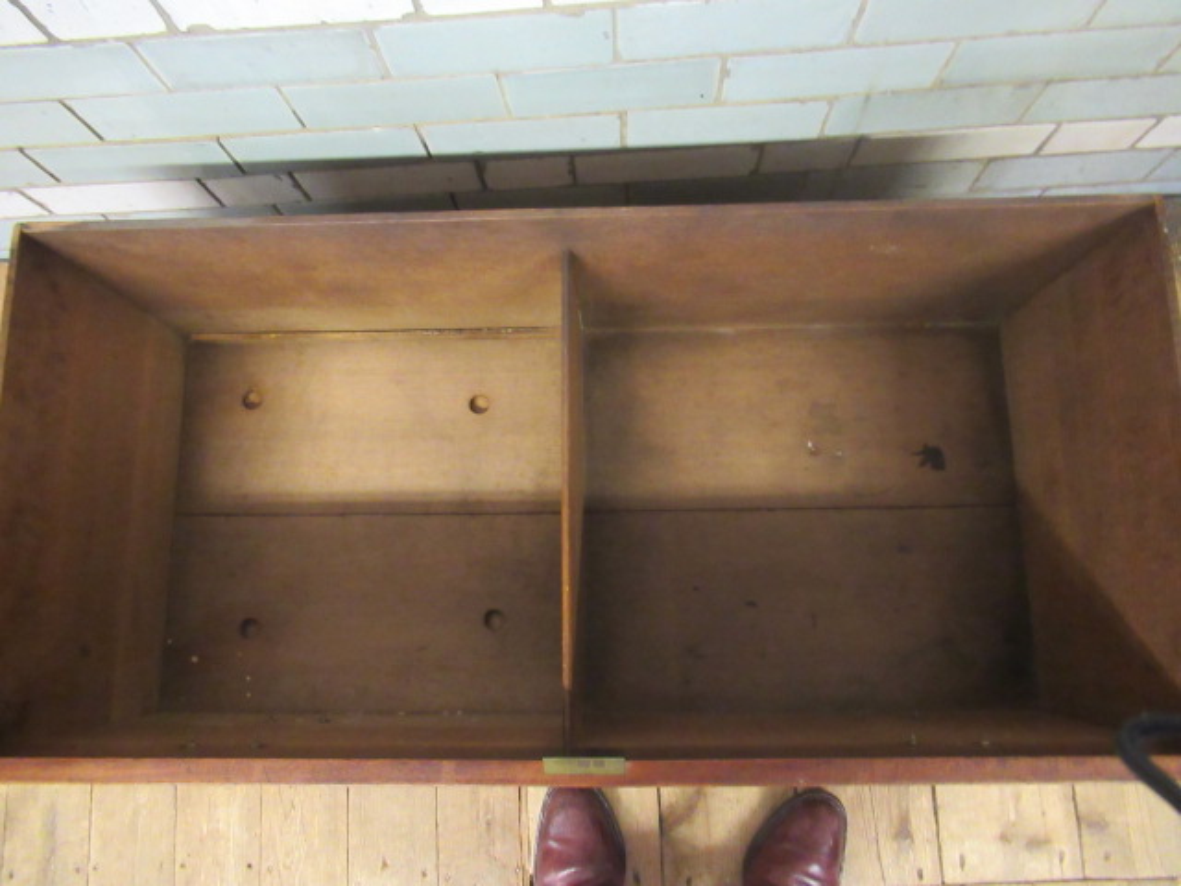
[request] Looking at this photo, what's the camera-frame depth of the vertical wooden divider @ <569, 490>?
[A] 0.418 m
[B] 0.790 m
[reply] B
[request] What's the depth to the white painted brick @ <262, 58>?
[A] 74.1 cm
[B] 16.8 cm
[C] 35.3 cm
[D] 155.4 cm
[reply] A
